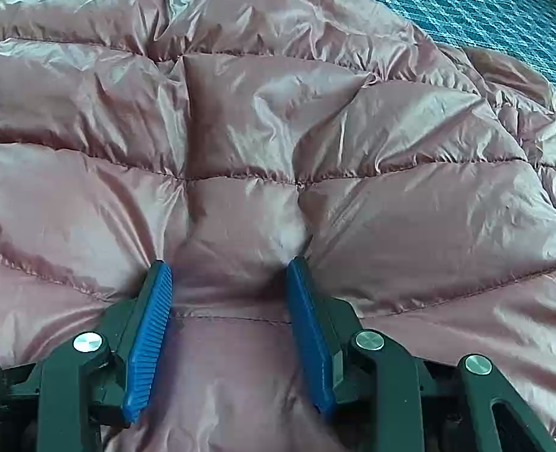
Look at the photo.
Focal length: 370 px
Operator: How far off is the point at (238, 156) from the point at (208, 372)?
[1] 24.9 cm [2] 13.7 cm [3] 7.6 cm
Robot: 3
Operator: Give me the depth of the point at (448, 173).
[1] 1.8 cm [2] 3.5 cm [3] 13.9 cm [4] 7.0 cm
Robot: 3
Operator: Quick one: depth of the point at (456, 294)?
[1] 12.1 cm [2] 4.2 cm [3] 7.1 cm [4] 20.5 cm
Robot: 1
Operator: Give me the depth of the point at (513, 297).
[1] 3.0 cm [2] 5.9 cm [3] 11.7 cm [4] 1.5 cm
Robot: 3
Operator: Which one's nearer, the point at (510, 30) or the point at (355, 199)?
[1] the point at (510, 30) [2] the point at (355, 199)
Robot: 2
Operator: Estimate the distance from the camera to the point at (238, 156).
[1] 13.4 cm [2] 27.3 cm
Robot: 1
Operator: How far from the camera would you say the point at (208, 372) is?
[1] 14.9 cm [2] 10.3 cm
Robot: 2
